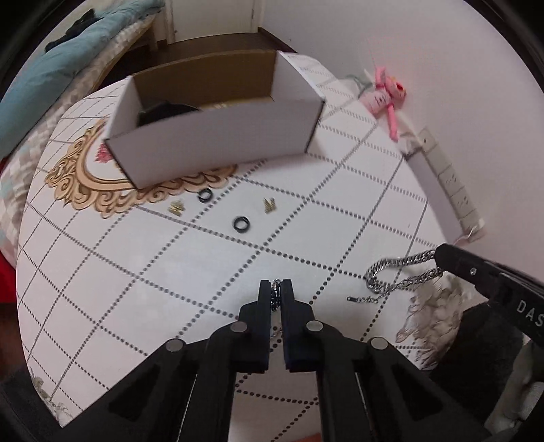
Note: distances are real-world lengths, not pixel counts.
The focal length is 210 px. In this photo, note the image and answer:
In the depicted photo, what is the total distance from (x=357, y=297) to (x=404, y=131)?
774 mm

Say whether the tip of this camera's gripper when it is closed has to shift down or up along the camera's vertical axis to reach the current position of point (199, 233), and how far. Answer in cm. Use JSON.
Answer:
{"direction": "up", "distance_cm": 3.3}

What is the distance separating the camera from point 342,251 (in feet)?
0.573

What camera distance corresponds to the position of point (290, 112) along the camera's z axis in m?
0.150

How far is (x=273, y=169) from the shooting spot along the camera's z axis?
0.197m

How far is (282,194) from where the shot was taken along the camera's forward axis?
7.38 inches

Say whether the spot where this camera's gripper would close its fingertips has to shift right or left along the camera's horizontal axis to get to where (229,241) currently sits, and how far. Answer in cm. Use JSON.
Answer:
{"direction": "left", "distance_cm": 3.5}

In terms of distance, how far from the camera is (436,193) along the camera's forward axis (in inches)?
23.91

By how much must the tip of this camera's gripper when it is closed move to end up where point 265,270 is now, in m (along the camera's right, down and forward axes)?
(-0.006, -0.004, 0.030)

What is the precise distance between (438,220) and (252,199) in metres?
0.796

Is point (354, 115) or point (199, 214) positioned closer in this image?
point (199, 214)

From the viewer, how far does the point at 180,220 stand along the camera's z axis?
16.5 cm

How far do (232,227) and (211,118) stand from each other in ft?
0.291

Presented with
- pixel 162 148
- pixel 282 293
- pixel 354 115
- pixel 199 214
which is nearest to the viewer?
pixel 282 293

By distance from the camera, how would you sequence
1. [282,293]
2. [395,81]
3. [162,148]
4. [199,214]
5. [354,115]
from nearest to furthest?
[282,293] < [162,148] < [199,214] < [354,115] < [395,81]

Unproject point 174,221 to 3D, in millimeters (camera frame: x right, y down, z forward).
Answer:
(-85, -8, 164)

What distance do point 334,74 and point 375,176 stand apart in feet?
3.543

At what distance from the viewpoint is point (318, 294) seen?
159 mm

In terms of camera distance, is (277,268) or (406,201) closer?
(277,268)

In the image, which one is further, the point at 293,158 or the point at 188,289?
the point at 293,158

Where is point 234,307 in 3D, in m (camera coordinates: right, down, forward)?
(-0.029, 0.057, 0.147)

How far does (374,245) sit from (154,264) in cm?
19.6

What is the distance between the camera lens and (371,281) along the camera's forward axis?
0.168 m

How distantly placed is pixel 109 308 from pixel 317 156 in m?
0.251

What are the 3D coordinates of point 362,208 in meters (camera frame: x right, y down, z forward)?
(0.089, -0.022, 0.195)

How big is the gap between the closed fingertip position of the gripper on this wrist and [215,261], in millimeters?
53

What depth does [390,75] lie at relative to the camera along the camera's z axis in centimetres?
57.1
